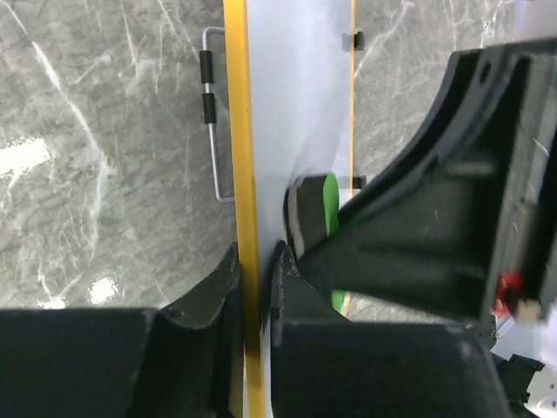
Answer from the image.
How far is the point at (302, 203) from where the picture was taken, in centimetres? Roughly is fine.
15 centimetres.
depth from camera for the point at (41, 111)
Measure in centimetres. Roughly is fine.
24 centimetres.
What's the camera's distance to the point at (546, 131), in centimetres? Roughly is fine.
10 centimetres.
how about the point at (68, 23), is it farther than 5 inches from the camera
Yes.
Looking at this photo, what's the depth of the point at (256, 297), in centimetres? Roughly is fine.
9 centimetres.
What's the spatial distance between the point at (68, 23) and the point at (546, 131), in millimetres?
294 millimetres.
